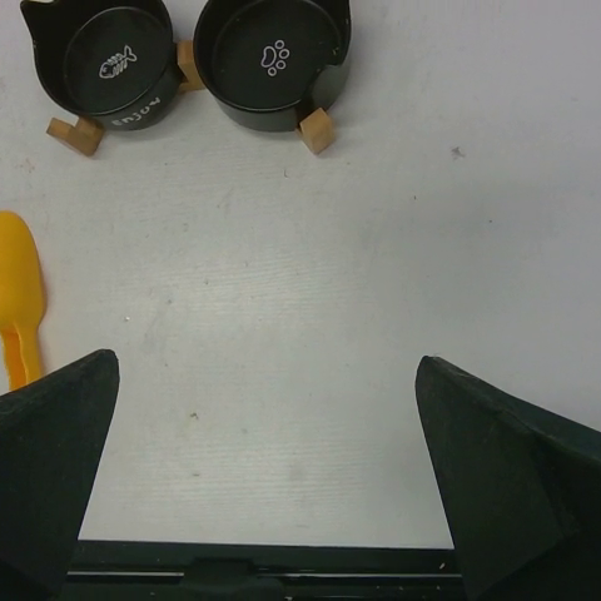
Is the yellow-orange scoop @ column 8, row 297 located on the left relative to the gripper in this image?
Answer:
Yes
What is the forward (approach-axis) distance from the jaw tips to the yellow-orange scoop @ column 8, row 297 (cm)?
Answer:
19.4
